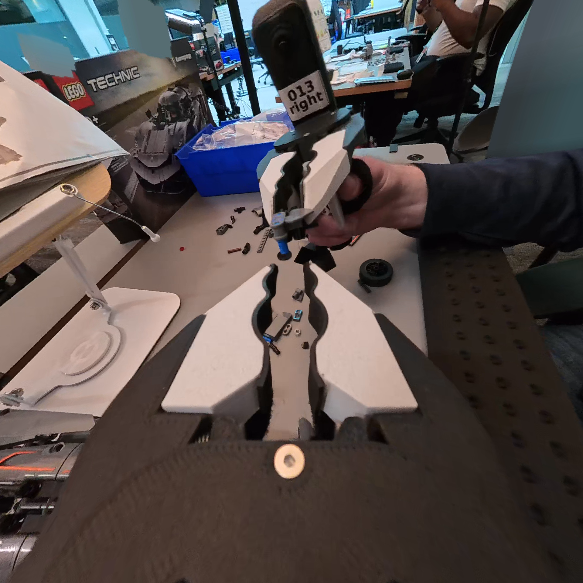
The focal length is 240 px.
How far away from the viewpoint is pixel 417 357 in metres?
0.08

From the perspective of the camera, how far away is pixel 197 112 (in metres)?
0.60

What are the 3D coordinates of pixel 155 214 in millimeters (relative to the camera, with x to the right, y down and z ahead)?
(-283, -160, 508)

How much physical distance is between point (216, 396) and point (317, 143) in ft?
0.64

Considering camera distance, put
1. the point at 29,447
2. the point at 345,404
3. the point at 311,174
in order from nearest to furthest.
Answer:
the point at 345,404, the point at 311,174, the point at 29,447

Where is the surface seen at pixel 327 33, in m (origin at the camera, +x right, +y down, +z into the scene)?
(0.252, -1.806, 1.714)

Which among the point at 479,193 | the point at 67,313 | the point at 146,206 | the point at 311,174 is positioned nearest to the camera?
the point at 311,174

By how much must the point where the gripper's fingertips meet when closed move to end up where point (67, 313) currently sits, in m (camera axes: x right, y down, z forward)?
(-0.357, 0.051, 0.238)

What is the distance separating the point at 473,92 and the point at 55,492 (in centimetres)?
244.7

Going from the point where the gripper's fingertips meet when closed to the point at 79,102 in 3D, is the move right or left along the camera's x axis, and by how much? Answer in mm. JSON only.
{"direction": "left", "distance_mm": 314}

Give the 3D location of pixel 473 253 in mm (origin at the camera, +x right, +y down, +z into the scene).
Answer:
(232, -49, 311)

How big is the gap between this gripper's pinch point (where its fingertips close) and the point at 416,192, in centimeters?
21.1

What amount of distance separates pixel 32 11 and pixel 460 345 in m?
8.64

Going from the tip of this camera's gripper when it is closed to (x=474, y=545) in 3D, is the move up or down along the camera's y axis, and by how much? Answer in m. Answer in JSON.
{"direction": "down", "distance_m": 0.056}

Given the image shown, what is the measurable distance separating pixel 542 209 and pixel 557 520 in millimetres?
284

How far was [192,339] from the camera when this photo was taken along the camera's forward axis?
83 mm

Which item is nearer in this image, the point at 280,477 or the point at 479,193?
the point at 280,477

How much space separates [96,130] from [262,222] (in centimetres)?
26.4

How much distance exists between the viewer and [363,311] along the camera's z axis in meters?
0.10

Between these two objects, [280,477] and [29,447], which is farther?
[29,447]

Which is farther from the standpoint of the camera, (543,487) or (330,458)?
(543,487)

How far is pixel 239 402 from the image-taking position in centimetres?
6.7

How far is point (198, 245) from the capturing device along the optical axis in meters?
0.46

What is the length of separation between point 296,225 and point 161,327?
0.932 ft

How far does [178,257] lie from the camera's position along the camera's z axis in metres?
0.44

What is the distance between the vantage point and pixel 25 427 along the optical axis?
18.5 cm

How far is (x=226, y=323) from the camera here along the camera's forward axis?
3.54 inches
